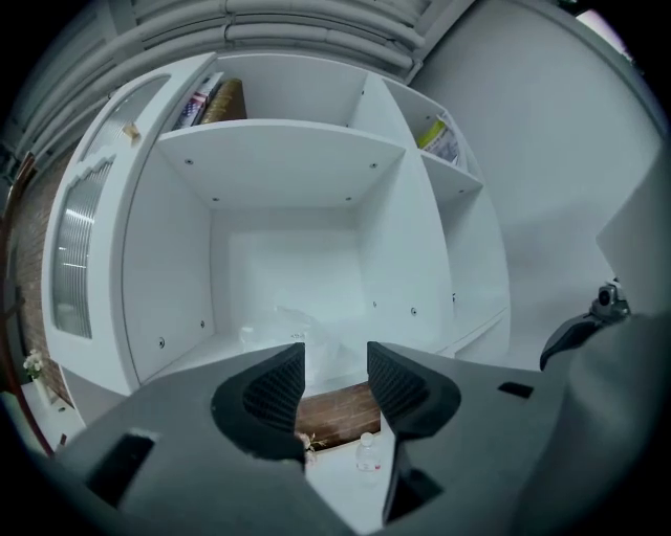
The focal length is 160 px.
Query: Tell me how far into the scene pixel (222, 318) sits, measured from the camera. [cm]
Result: Close to 31.4 centimetres.
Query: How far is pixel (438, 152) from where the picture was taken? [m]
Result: About 0.375 metres from the camera.
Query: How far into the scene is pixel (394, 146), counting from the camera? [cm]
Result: Approximately 20.9 centimetres.
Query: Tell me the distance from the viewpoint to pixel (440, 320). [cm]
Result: About 19.5 centimetres.
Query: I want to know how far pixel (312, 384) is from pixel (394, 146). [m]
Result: My estimate is 0.342 metres.
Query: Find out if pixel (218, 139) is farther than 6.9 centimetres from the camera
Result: yes
